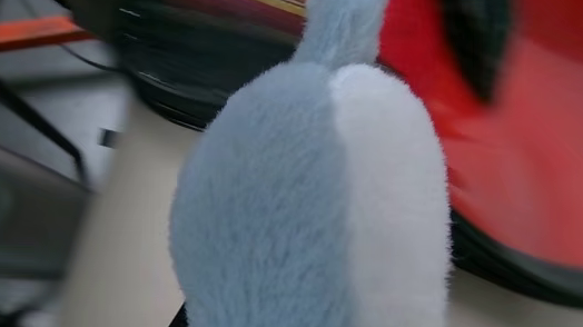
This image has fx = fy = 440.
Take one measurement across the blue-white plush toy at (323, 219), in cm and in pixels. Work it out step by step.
Real size ≈ 3.9 cm
Opposite edges: (171, 219), (448, 219)
Size in the image = 448 - 171 = 277 px
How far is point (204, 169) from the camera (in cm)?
6.0
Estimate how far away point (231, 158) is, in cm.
5.8
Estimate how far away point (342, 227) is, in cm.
5.4
